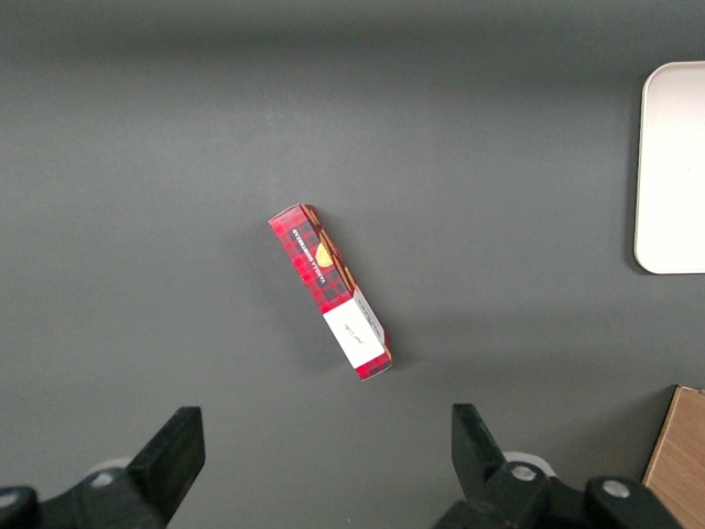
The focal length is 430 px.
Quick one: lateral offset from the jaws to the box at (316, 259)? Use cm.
3.0 cm left.
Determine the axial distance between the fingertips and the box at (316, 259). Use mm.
~325 mm.
